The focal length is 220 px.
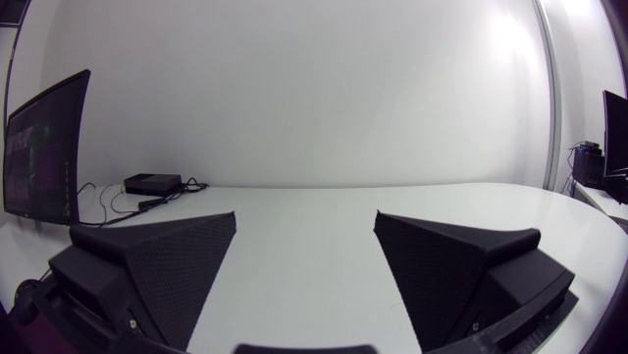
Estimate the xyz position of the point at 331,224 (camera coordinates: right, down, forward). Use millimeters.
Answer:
(66, 154, 516)

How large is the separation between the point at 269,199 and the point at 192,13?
2.587 ft

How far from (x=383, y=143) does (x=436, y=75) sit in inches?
13.76

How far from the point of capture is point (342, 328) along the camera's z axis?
21.9cm

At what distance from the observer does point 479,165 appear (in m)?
0.760

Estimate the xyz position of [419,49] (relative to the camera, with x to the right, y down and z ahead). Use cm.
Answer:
(43.6, -41.3, 68.3)

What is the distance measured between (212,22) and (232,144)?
0.486m

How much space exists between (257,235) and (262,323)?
0.248 meters

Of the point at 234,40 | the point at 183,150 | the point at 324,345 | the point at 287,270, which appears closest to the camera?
the point at 324,345

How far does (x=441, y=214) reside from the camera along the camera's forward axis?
512 millimetres

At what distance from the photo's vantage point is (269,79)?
73.0 centimetres

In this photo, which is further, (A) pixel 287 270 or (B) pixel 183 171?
(B) pixel 183 171

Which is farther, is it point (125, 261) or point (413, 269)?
point (413, 269)

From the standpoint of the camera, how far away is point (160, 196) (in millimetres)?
668

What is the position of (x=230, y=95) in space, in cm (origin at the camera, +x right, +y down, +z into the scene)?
(-26.2, -22.8, 74.4)

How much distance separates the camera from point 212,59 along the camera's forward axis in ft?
2.351

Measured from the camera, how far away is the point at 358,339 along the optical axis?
0.198m

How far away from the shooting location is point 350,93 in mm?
731

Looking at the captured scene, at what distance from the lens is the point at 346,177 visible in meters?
0.790

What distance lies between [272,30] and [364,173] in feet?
2.003

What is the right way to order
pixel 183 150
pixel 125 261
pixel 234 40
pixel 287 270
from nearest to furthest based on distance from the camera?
pixel 125 261 → pixel 287 270 → pixel 234 40 → pixel 183 150

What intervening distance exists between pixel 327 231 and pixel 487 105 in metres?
0.877

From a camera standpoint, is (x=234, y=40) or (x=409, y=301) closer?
(x=409, y=301)
